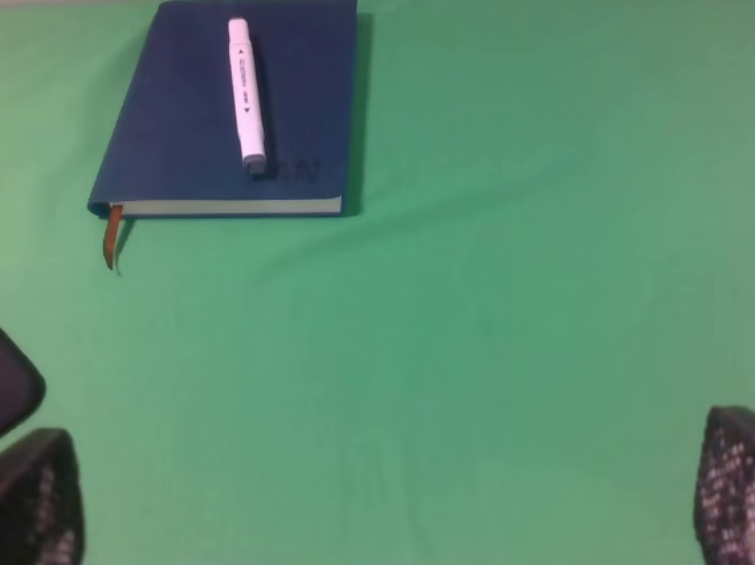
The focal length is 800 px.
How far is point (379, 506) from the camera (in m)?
0.374
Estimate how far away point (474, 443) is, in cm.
39.1
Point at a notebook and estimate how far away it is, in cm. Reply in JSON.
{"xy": [171, 162], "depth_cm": 51.2}
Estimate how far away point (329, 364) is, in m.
0.425
